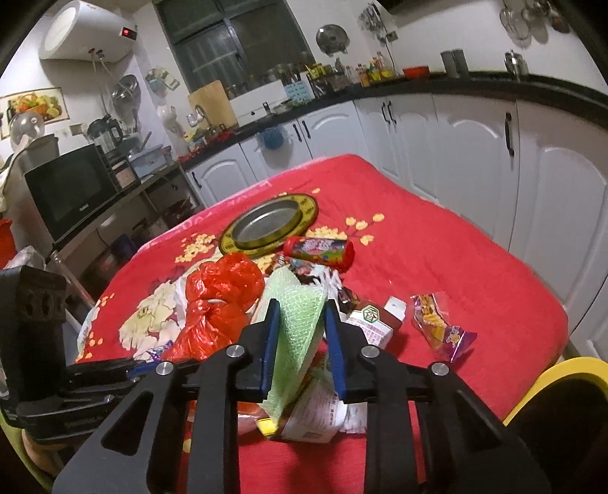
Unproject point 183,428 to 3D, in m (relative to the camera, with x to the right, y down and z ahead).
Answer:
(-0.039, 0.060, 0.052)

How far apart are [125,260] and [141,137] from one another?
3.115 feet

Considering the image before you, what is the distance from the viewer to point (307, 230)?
36.4 centimetres

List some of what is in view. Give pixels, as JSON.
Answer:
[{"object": "green foam mesh sleeve", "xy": [298, 323]}]

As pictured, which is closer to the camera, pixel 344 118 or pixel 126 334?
pixel 126 334

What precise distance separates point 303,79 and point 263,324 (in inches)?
85.09

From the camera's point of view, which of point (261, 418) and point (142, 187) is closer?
point (261, 418)

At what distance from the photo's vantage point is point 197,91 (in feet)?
4.996

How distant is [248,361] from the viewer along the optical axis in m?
0.076

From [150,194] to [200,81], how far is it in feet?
3.907

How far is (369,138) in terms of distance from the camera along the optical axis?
1409 mm

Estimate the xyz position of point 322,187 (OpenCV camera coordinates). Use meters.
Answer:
(0.042, -0.125, 0.465)

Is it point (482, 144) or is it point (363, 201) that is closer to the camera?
point (363, 201)

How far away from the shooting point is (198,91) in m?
1.521

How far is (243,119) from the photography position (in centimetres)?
177.0

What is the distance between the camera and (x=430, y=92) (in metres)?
0.631

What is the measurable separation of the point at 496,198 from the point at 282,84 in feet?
6.076

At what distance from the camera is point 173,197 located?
4.816ft
